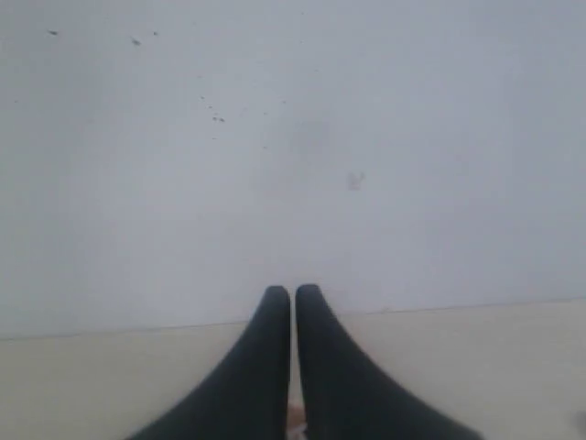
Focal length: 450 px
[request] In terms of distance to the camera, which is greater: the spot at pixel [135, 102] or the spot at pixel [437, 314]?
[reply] spot at pixel [437, 314]
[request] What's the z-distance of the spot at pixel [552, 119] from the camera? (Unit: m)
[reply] 0.733
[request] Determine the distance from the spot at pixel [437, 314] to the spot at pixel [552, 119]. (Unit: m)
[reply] 0.371
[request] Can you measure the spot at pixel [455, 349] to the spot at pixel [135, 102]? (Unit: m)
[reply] 0.578
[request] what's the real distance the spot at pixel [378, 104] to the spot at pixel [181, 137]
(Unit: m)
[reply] 0.287
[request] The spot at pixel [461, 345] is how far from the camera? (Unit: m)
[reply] 0.697
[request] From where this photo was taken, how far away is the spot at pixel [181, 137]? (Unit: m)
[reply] 0.616
